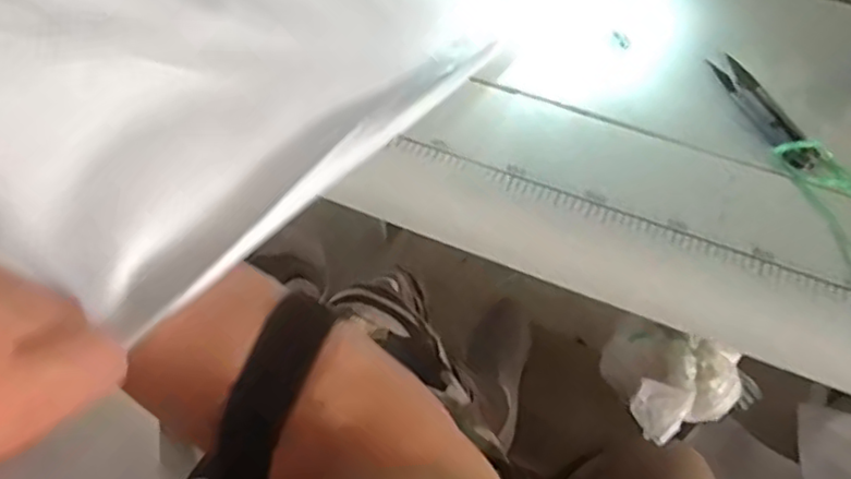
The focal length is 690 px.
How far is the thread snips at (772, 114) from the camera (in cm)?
44.9
